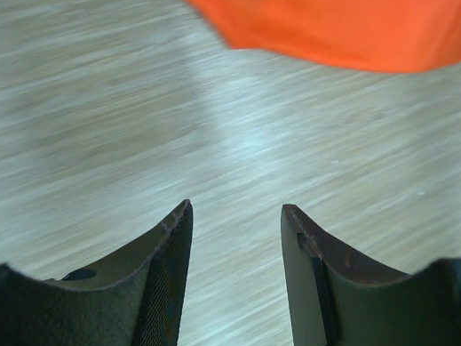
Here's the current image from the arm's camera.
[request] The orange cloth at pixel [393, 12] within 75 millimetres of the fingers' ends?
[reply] no
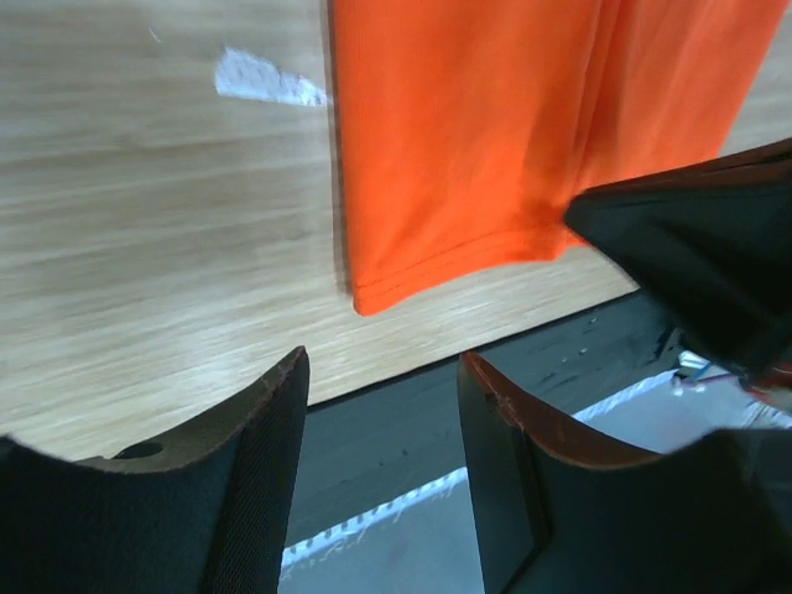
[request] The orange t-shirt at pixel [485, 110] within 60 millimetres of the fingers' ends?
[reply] no
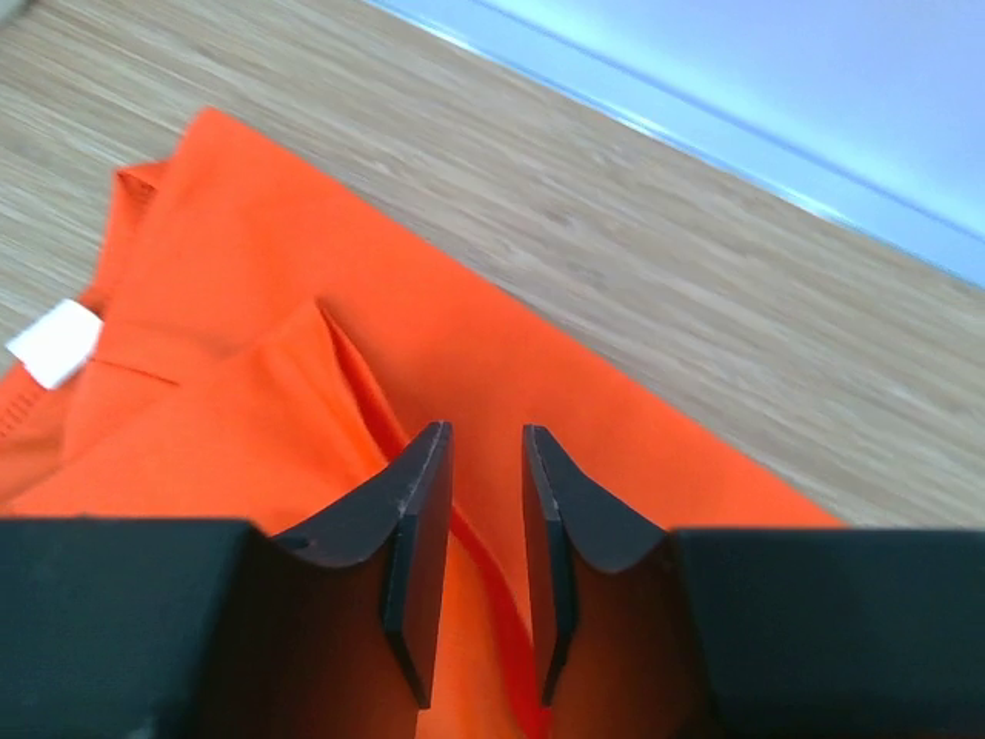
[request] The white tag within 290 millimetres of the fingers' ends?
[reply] yes
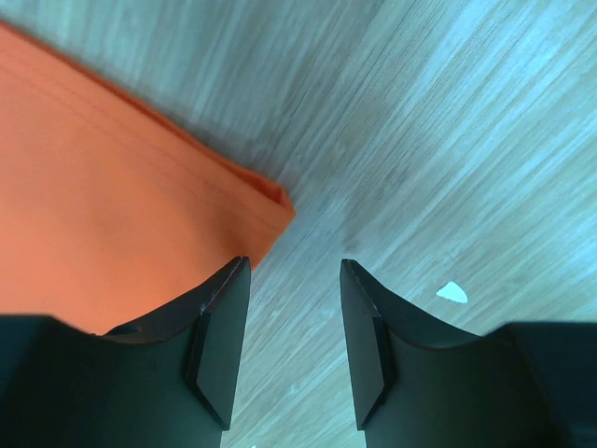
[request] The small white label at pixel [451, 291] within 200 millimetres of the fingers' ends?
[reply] yes
